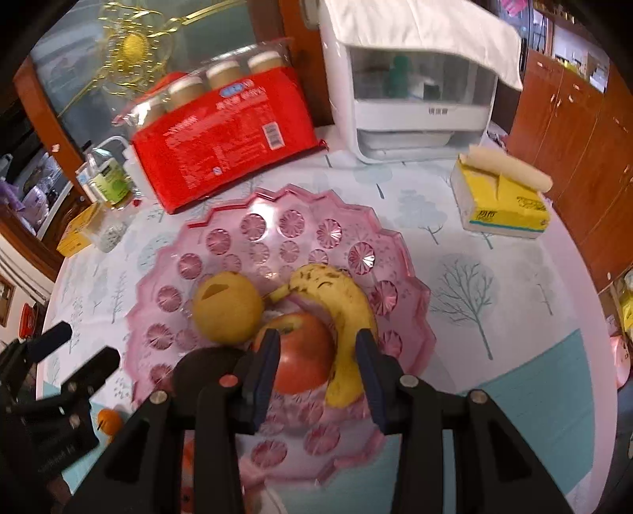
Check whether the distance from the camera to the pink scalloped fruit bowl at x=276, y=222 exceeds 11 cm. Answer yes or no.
yes

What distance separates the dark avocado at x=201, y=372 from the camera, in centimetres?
15.5 cm

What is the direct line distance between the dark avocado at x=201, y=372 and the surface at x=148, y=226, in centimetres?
34.9 cm

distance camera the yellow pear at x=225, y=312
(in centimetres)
18.6 cm

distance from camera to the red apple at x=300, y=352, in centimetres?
16.6 cm

